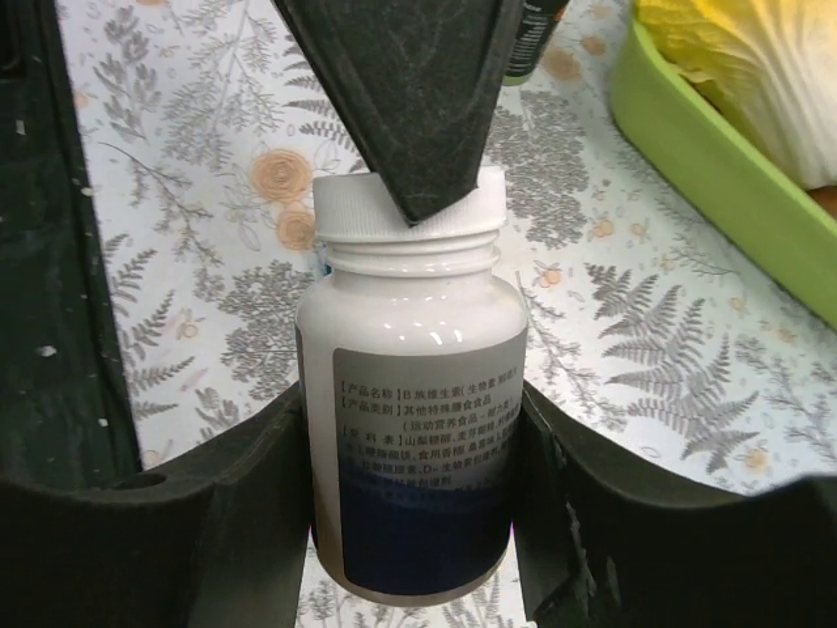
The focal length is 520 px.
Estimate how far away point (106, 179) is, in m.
0.32
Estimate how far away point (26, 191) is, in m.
0.31
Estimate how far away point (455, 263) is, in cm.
9.5
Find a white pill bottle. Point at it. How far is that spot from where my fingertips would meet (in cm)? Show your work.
Where the fingertips would meet: at (414, 386), depth ~ 14.9 cm
White pill bottle: at (412, 458), depth ~ 9.8 cm
Ahead = object depth - fingertip depth = 9.8 - 14.9 = -5.1 cm
Right of the fingertips ~ 0.0 cm
Down from the fingertips ~ 0.7 cm
Straight-line distance = sqrt(ahead**2 + right**2 + down**2) = sqrt((-5.1)**2 + 0.0**2 + 0.7**2) = 5.1 cm
